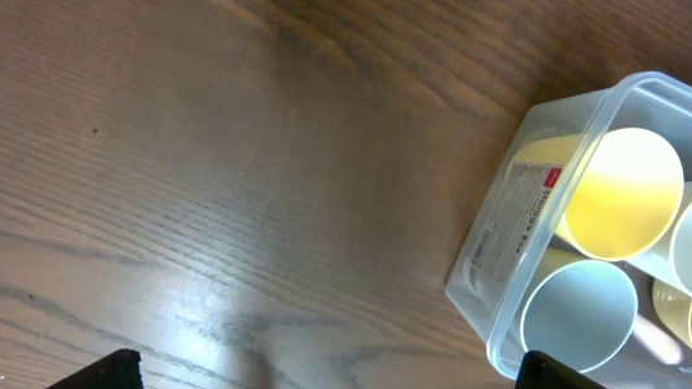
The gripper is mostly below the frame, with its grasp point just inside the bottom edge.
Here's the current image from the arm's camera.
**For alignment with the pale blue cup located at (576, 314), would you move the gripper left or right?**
I'm going with right.

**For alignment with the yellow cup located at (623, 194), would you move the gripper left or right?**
I'm going with right.

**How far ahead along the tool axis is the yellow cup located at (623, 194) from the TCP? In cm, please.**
Approx. 17 cm.

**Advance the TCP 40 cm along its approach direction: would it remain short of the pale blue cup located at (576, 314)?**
no

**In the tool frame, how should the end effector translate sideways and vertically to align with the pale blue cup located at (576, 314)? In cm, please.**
Go 17 cm right and 11 cm down.

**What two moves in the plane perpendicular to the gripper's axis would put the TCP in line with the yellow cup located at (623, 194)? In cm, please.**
Shift 19 cm right and 2 cm down.

